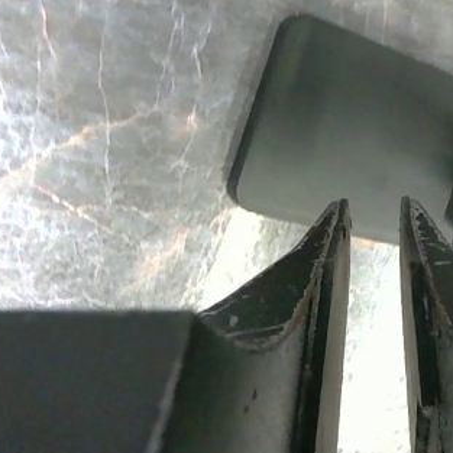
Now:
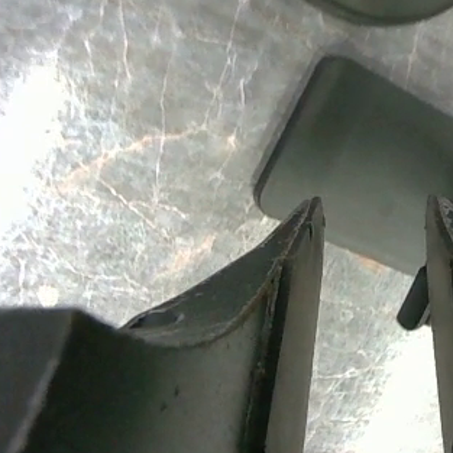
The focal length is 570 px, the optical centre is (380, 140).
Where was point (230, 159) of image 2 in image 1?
[193, 142]
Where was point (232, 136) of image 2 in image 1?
[191, 115]
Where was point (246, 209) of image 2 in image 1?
[219, 197]
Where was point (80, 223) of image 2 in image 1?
[18, 242]
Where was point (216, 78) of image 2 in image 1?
[163, 47]
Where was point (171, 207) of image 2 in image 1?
[129, 207]
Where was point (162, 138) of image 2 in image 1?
[107, 126]
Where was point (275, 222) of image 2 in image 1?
[255, 208]
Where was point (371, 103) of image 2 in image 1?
[348, 58]
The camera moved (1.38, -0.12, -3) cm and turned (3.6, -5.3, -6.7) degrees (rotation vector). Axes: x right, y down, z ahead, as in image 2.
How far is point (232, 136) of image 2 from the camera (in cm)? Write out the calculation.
In image 1: (191, 115)
Lens distortion: small
With the camera's turn undone = (191, 115) rotated by (-3.6, 5.3, 6.7) degrees = (250, 133)
Shift in x = 250 - 232 = 18 px
Pixels from centre = 250 - 380 = -130 px
Depth = (focal length × move right - pixels from centre × move ahead) / shift = (570 × 1.38 - (-130) × (-3)) / 18 = (786.6 - 390) / 18 = 396.6 / 18 = 22.0 cm
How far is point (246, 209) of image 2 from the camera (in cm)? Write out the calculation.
In image 1: (219, 197)
Lens distortion: small
With the camera's turn undone = (219, 197) rotated by (-3.6, 5.3, 6.7) degrees = (266, 216)
Shift in x = 266 - 246 = 20 px
Pixels from centre = 266 - 380 = -114 px
Depth = (focal length × move right - pixels from centre × move ahead) / shift = (570 × 1.38 - (-114) × (-3)) / 20 = (786.6 - 342) / 20 = 444.6 / 20 = 22.2 cm
